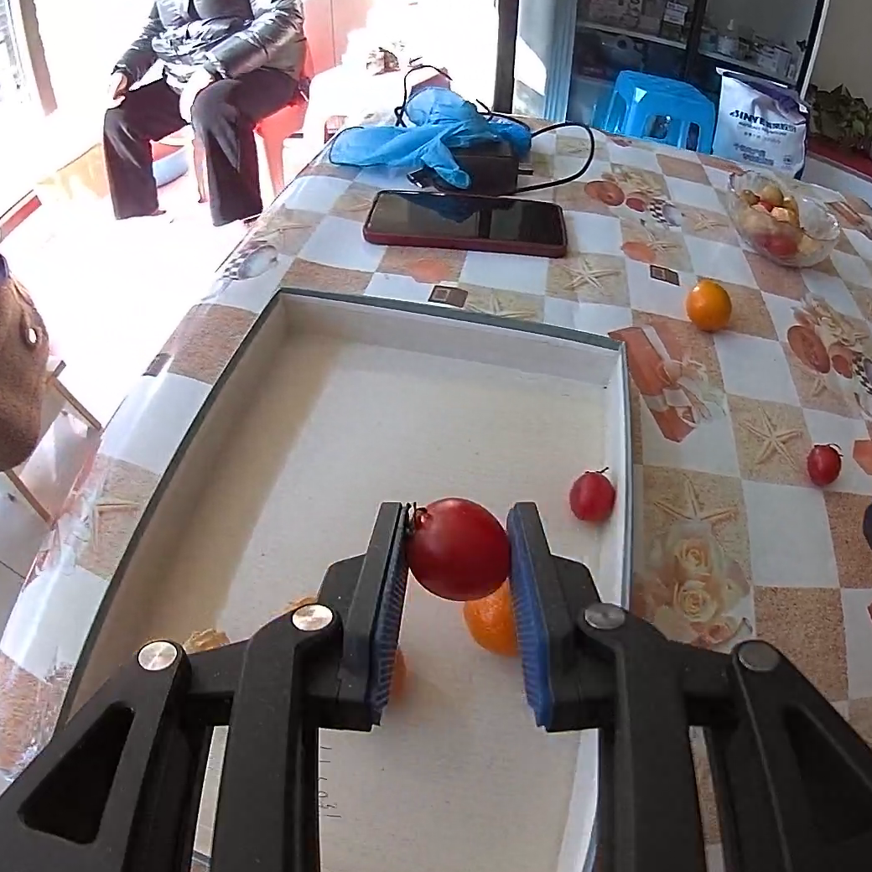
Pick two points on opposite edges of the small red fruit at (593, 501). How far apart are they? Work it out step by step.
Physical span: about 2.6 cm
Edges: (593, 471), (593, 525)
Span in pixels = 525 - 471 = 54 px
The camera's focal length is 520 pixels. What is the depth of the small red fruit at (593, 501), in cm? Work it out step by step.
Depth = focal length * physical span / span in pixels = 520 * 2.6 / 54 = 25.0 cm
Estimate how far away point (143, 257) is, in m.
1.29
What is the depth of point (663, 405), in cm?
29.0
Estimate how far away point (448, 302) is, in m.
0.34
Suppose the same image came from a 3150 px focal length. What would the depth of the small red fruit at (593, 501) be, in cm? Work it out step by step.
Depth = focal length * physical span / span in pixels = 3150 * 2.6 / 54 = 151.7 cm
